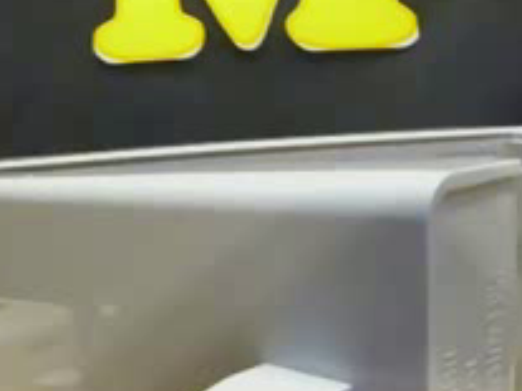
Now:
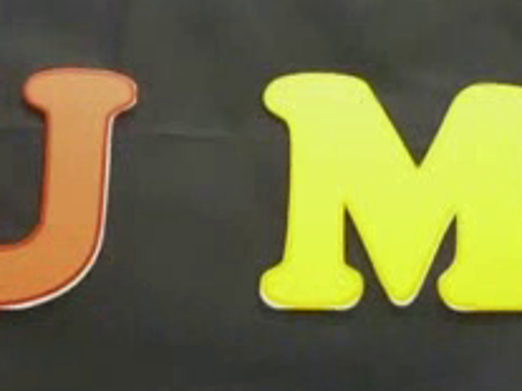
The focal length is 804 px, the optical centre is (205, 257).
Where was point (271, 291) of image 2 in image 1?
[105, 46]
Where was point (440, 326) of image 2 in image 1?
[293, 69]
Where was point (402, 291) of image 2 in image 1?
[247, 35]
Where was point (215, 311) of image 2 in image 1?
[48, 74]
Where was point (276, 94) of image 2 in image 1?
out of view
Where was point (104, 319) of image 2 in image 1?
out of view
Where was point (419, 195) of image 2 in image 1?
out of view
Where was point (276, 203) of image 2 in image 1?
out of view
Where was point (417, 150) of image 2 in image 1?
out of view
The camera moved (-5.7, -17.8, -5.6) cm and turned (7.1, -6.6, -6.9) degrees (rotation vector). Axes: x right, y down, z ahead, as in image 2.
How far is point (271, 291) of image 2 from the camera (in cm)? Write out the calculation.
Match in image 1: (105, 46)
Lens distortion: too large to triangulate
Depth by eye ≈ 84.6 cm
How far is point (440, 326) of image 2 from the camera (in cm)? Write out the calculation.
Match in image 1: (293, 69)
Lens distortion: too large to triangulate
Depth by eye ≈ 84.1 cm
